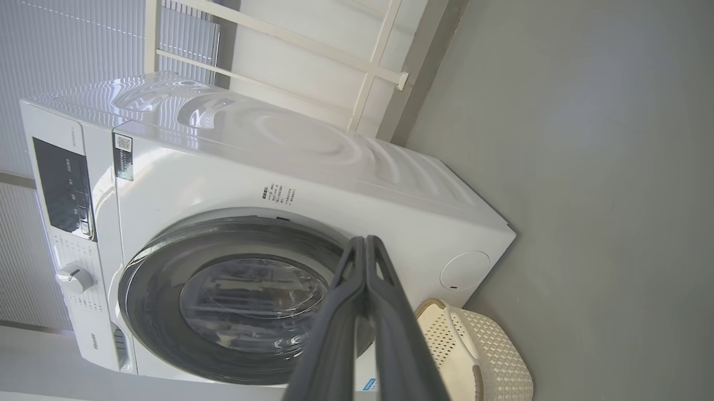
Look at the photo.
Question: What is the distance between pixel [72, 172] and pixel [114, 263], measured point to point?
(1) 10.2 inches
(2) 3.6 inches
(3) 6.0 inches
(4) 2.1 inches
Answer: 3

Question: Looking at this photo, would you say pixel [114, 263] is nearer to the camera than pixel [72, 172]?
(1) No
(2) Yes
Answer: 1

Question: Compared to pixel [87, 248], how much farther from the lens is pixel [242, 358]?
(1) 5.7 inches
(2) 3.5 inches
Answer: 1

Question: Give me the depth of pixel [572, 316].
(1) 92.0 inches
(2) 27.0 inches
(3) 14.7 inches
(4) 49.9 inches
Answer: 3

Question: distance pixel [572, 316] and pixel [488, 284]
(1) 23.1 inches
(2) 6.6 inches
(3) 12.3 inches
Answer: 2

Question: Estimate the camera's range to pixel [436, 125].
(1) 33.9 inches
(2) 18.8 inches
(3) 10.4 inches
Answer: 1

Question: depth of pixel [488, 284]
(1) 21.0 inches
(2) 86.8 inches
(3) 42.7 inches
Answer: 1

